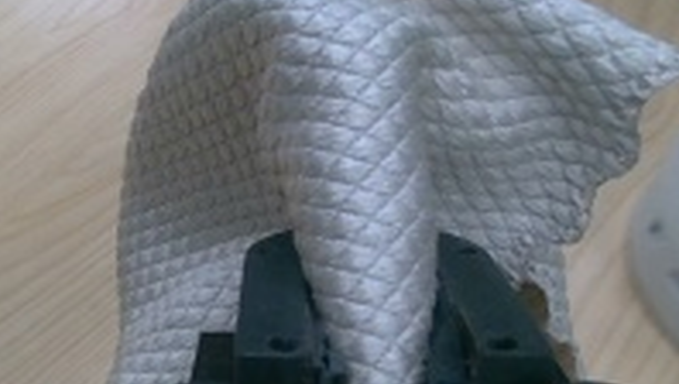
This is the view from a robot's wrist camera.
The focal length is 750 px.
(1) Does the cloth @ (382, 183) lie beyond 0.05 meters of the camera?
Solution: Yep
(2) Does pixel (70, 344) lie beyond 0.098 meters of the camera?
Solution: Yep
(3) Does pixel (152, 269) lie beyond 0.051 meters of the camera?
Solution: Yep
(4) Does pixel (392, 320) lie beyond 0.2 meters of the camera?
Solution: Nope
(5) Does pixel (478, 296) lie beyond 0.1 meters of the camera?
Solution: Nope
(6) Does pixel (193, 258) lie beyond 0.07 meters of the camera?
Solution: Yep
